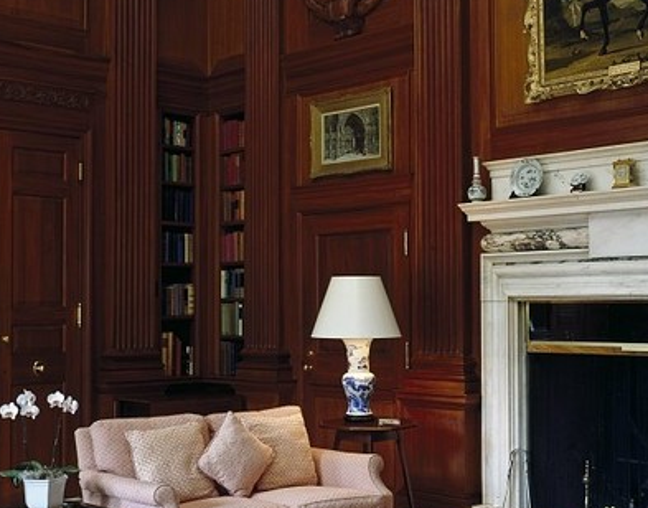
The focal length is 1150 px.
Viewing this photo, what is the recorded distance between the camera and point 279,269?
7.78m

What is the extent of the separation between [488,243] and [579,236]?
603 millimetres

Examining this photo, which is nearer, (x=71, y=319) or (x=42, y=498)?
(x=42, y=498)

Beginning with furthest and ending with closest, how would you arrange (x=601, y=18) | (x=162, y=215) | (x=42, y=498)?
1. (x=162, y=215)
2. (x=601, y=18)
3. (x=42, y=498)

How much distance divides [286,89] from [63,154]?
1.56 m

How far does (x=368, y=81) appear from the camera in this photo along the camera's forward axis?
725 cm

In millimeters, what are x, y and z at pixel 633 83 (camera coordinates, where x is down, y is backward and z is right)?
(-874, -5791, 1589)

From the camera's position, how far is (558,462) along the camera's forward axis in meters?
6.28

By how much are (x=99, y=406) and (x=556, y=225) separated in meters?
3.42

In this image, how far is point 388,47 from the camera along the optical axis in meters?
7.09

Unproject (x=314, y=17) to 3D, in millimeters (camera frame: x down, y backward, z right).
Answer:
(-1581, -7610, -65)

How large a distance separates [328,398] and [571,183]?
2.33m

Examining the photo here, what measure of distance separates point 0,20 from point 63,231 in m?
1.44

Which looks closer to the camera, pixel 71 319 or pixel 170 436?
pixel 170 436

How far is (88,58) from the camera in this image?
25.8 ft

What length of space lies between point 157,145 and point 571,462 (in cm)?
372

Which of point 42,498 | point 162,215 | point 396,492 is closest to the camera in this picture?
point 42,498

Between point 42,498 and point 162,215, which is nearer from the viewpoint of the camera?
point 42,498

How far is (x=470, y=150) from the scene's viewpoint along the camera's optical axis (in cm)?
660

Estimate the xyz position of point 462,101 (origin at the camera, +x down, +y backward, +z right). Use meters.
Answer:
(-0.88, -6.58, 0.80)

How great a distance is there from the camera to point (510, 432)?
20.8 ft

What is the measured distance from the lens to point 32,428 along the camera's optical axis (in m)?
7.48

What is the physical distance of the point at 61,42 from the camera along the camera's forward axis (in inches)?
307
